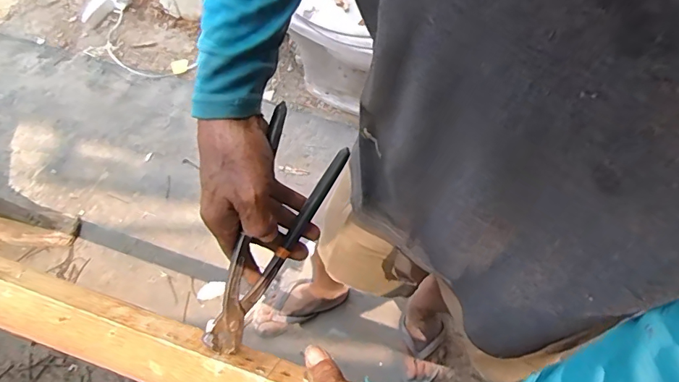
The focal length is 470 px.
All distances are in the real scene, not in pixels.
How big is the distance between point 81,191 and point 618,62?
149.8 cm

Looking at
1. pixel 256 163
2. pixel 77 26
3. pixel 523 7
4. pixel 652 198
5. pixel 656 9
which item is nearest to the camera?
pixel 656 9

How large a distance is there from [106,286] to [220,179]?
1.05 m

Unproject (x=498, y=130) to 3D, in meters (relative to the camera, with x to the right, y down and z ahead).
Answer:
(0.085, -0.032, 0.251)

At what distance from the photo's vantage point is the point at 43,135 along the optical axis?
4.930 feet

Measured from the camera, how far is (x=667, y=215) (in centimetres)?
20.9

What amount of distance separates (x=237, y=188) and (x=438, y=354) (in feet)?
3.04

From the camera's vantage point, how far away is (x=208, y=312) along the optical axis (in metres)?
1.20

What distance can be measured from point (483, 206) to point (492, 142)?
0.08 meters

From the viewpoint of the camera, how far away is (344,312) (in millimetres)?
1193

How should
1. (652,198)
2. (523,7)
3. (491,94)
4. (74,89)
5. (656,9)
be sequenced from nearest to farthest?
(656,9) < (523,7) < (652,198) < (491,94) < (74,89)

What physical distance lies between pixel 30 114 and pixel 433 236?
1578mm

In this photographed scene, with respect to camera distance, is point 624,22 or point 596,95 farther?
point 596,95

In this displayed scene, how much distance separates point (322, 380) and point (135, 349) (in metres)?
0.16

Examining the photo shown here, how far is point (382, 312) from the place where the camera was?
1193 millimetres

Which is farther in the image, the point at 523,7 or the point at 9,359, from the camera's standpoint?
the point at 9,359

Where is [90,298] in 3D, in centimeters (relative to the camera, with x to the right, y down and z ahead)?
(-23.5, 10.1, 44.3)

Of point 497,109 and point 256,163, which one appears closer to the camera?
point 497,109

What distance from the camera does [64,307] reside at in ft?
1.36

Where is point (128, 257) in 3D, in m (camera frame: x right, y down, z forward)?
(-0.569, 0.179, 1.264)

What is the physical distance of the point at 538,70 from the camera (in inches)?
8.01

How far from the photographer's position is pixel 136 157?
1454 millimetres

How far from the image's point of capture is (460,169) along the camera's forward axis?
0.32 m
